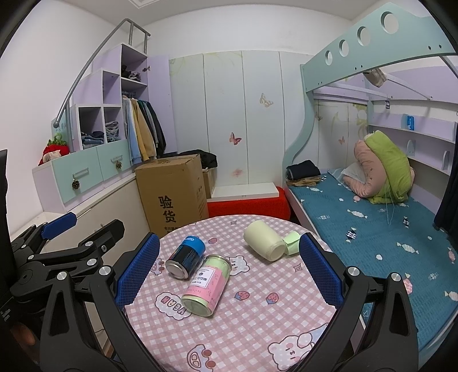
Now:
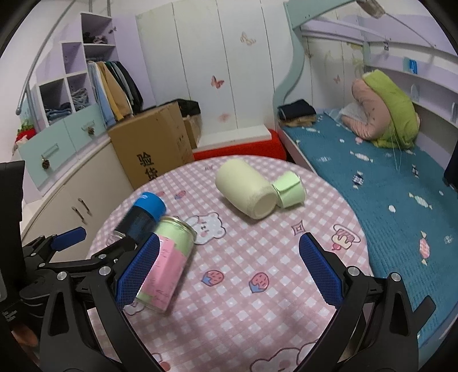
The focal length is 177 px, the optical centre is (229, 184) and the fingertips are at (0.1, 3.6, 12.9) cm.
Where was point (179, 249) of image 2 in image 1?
[224, 275]
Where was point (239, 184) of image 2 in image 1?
[262, 238]
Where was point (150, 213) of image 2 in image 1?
[196, 251]
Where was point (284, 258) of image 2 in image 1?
[288, 285]
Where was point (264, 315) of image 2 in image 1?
[276, 316]
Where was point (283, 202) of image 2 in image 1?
[289, 251]
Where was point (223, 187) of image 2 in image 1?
[249, 239]
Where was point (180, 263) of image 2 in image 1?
[223, 285]
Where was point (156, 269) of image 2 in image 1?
[211, 286]
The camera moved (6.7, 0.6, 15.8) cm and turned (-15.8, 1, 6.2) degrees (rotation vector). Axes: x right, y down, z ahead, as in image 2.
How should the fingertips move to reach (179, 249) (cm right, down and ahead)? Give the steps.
Same point in image 1: (224, 275)
Lens distortion: too large to triangulate
Depth by eye ~ 22.7 cm
Right of the camera ~ -6.9 cm
Down from the camera ~ 9.0 cm
From the fingertips = (right, down, depth) - fingertips = (-6.9, 9.0, 22.7) - (0.1, 3.6, 12.9) = (-7.0, 5.4, 9.8) cm
Between the fingers? no
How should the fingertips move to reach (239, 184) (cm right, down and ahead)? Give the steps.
Same point in image 1: (262, 238)
Lens distortion: too large to triangulate
Depth by eye ~ 29.4 cm
Right of the camera ~ 1.8 cm
Down from the camera ~ 0.1 cm
From the fingertips = (right, down, depth) - fingertips = (1.8, 0.1, 29.4) - (0.1, 3.6, 12.9) = (1.7, -3.5, 16.5) cm
Between the fingers? no
